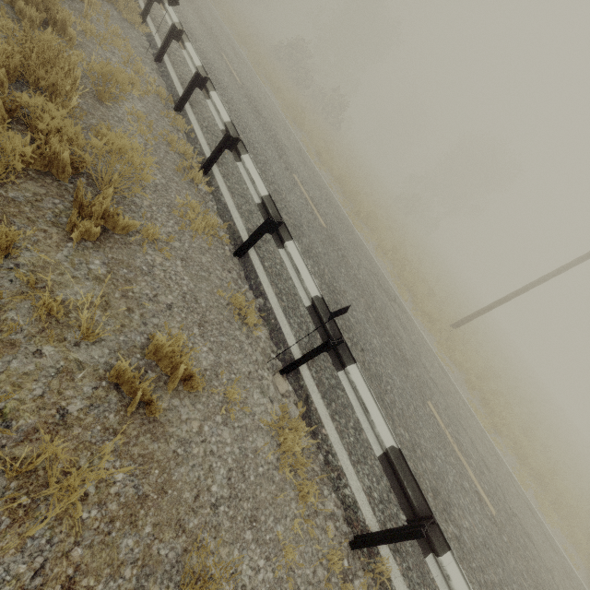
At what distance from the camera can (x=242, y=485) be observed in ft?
9.06

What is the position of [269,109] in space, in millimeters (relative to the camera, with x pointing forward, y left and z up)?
(12742, 1095, 8024)

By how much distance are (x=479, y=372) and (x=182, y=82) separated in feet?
48.2

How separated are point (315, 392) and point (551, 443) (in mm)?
18861

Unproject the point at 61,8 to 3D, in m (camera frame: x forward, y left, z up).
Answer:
(4.79, 3.79, 4.65)

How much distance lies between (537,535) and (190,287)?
9396 millimetres

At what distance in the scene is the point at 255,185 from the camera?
4938 mm

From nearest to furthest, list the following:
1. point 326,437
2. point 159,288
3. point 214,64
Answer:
1. point 159,288
2. point 326,437
3. point 214,64

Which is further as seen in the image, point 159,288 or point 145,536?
point 159,288

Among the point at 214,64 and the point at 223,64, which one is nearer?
the point at 214,64

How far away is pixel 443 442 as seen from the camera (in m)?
5.84

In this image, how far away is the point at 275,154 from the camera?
9.10 metres

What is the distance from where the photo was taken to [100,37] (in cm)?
587

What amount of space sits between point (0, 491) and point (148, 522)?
917mm

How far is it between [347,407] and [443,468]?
2532 millimetres

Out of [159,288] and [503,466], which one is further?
[503,466]

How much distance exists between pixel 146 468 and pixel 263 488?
1.17m

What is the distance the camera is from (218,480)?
103 inches

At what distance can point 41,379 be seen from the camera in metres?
2.14

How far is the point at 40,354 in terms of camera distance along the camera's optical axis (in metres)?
2.22

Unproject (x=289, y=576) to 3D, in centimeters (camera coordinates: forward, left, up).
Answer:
(260, 4, -248)

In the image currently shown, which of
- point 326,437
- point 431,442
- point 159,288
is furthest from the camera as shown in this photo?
point 431,442

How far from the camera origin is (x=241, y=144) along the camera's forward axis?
5363mm
